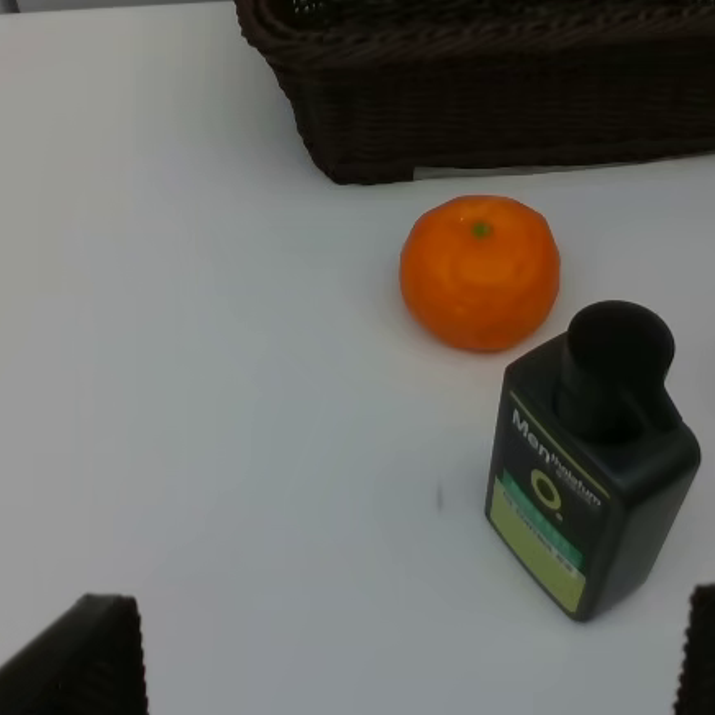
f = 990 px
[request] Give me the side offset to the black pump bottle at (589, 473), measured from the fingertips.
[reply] Right: 6.3 cm.
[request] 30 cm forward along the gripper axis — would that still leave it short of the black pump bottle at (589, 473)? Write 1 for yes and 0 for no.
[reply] 0
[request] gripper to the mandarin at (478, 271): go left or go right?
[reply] Right.
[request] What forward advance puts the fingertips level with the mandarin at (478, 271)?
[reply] 31.7 cm.
